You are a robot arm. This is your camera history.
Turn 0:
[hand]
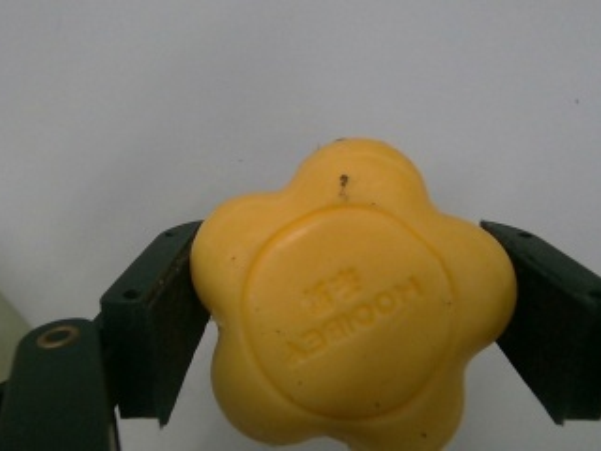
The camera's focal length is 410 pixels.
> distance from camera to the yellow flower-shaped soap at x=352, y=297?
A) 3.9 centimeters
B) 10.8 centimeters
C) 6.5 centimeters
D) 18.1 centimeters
C
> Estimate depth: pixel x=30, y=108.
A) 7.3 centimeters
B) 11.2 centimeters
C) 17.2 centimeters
C
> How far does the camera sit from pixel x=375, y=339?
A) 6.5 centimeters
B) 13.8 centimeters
A
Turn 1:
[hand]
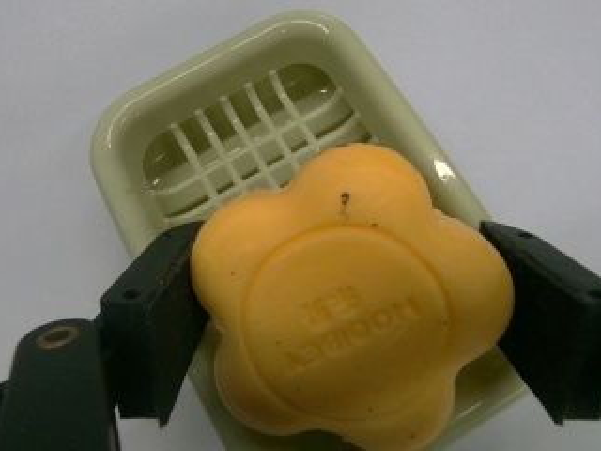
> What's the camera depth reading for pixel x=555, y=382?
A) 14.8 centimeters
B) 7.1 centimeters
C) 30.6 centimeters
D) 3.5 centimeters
B
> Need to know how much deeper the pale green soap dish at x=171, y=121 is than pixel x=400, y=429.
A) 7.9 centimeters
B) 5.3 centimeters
B
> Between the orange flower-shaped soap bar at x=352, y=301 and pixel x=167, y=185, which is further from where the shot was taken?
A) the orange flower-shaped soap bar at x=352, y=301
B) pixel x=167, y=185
B
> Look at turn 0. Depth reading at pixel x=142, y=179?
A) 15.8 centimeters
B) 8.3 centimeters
A
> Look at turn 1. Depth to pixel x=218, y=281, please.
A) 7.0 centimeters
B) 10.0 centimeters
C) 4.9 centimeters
A
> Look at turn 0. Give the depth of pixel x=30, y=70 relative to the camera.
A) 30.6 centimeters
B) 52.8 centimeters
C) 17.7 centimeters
C
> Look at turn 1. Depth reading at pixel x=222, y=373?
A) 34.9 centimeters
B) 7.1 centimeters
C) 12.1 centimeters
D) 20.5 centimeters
B
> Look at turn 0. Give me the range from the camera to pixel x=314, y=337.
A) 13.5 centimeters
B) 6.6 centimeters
B
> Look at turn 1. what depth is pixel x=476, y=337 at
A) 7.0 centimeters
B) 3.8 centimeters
A
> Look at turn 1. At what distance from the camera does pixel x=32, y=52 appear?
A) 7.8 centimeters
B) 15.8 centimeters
B
